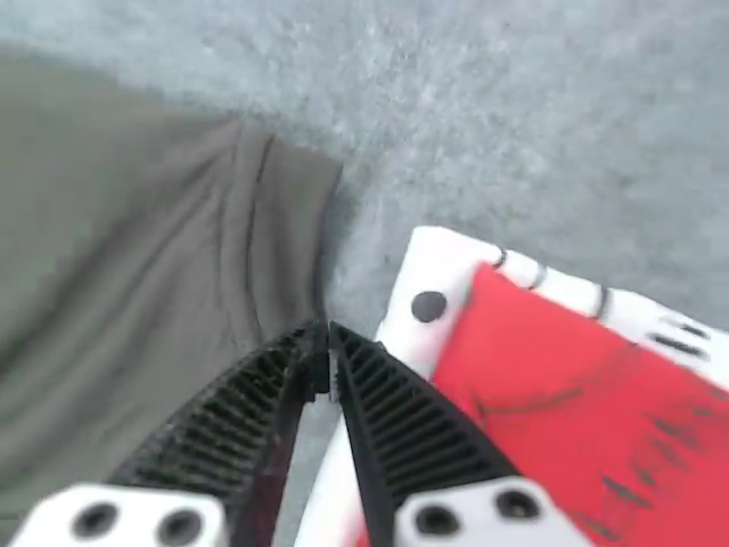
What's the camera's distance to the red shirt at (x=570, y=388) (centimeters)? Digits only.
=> 13.8
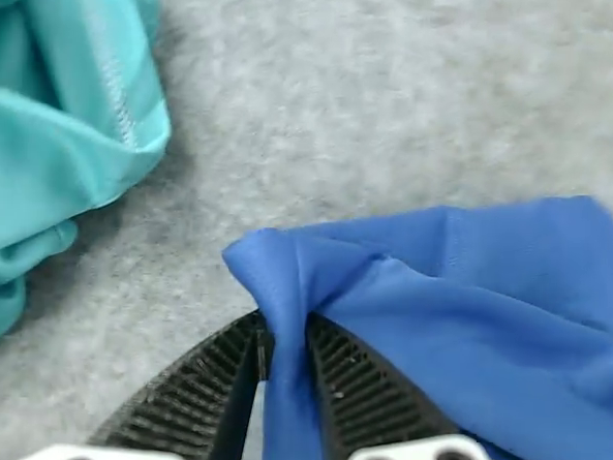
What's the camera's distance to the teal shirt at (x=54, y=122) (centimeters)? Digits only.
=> 12.5
